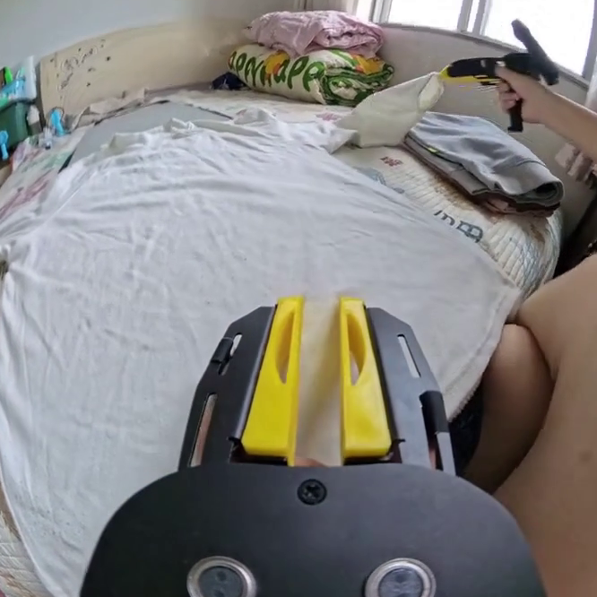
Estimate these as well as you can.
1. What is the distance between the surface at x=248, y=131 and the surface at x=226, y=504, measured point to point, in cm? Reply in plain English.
Estimated: 60.7 centimetres.
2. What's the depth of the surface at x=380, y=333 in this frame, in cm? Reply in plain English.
Depth: 9.5 centimetres.
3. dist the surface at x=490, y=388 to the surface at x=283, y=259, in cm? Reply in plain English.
My estimate is 23.1 centimetres.
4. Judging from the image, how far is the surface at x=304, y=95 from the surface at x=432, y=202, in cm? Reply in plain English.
Roughly 113.8 centimetres in a straight line.
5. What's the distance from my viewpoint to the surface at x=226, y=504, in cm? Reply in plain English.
It's about 4.4 centimetres away.
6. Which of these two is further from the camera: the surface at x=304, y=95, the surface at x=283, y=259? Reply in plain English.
That would be the surface at x=304, y=95.
